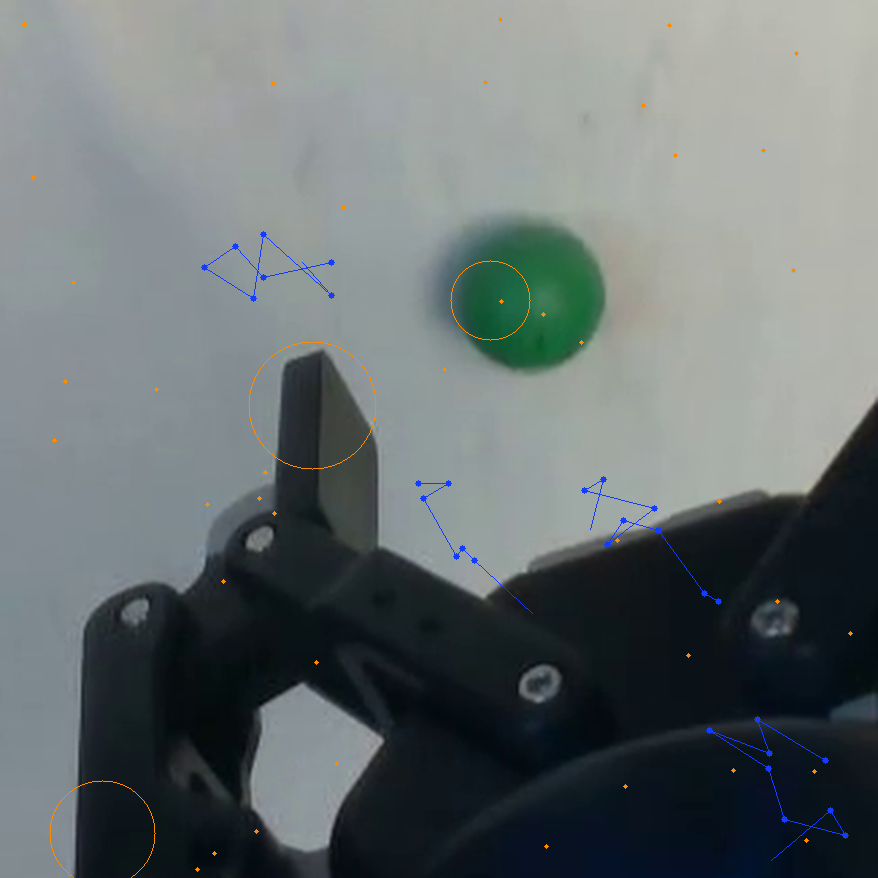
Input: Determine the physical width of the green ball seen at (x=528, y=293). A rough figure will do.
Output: 4 cm
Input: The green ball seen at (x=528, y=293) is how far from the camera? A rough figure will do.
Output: 47 cm
